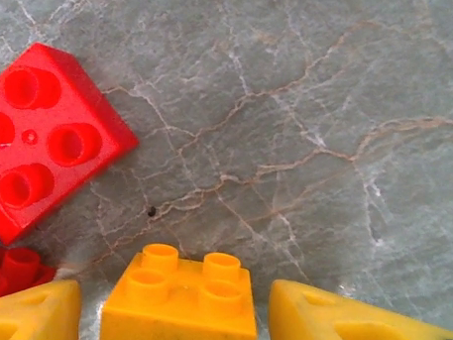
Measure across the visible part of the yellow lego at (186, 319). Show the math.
True size ≈ 3.0 cm
Endpoints: (101, 319), (255, 319)
Size in pixels = 255 − 101 = 154 px
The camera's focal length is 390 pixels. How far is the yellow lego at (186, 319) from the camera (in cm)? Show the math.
Distance = focal length × true size ÷ size in pixels = 390 × 3.0 ÷ 154 = 7.6 cm
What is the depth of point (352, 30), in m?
0.10
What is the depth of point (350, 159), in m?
0.10
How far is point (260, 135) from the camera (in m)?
0.10
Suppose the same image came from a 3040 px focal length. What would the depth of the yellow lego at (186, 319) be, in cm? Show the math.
Distance = focal length × true size ÷ size in pixels = 3040 × 3.0 ÷ 154 = 59.2 cm
